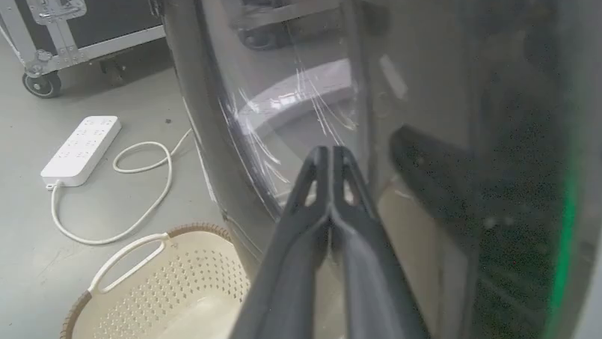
far object the surface at (143, 22) vs the surface at (6, 173):
The surface at (143, 22).
the surface at (228, 291) depth (from camera):
624 mm.
farther target (the surface at (180, 124), the surface at (175, 189)):
The surface at (180, 124).
measured depth of the surface at (167, 211):
796 mm.
sensor-to-surface at (128, 117) distance:
1067 mm.
